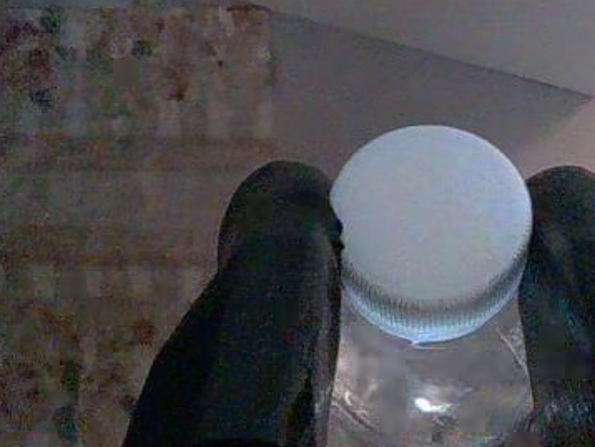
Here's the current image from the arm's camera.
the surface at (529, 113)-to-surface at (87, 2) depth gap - 10 centimetres
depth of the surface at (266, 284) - 7 centimetres
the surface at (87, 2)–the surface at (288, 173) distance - 70 centimetres
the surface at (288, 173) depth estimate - 9 centimetres
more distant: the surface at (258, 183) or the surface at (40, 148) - the surface at (40, 148)
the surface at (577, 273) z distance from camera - 7 centimetres
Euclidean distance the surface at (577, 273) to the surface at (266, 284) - 3 centimetres
